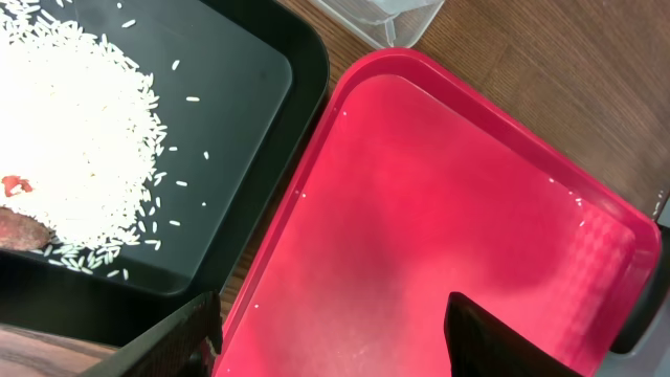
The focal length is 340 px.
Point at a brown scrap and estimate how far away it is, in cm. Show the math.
Pixel: (21, 227)
Endpoints: (26, 216), (26, 250)
Span in the image = 250 - 216 = 34 px
True span: about 1.7 cm
Depth = focal length * true span / span in the image = 340 * 1.7 / 34 = 17.0 cm
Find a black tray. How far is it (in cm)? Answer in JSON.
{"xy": [246, 63], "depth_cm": 19.3}
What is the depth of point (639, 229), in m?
0.35
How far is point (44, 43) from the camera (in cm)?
16.1
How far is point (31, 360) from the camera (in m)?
0.20
